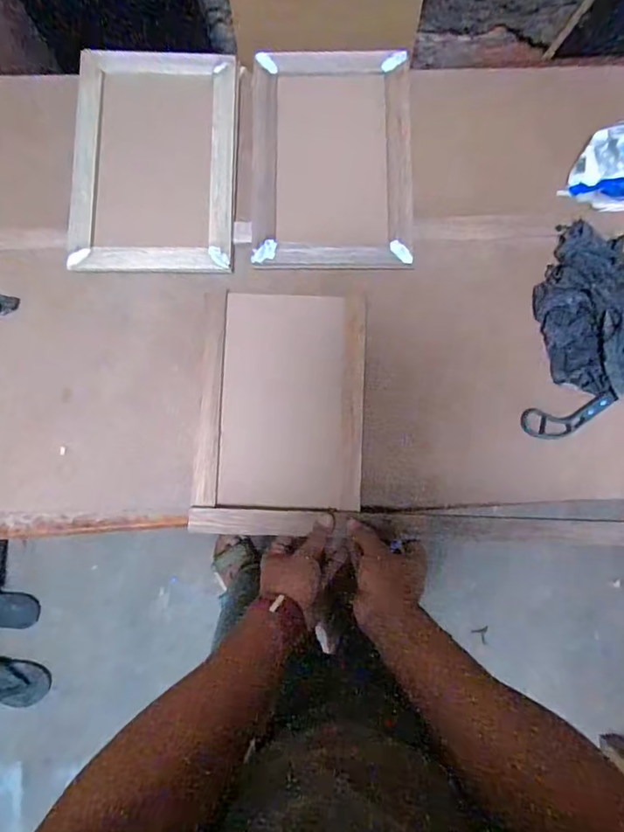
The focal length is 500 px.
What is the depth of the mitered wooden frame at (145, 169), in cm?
66.6
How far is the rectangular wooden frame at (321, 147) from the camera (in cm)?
66.1
